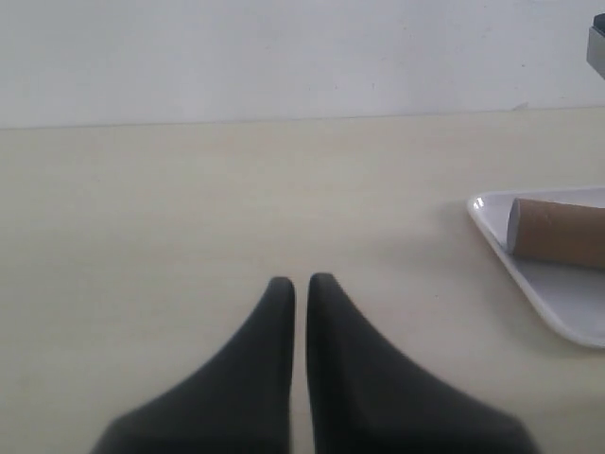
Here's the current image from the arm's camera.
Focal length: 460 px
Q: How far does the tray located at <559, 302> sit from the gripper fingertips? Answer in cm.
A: about 31.5 centimeters
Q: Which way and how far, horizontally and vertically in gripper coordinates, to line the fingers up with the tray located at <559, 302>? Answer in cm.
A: right: 19.7 centimeters / down: 12.4 centimeters
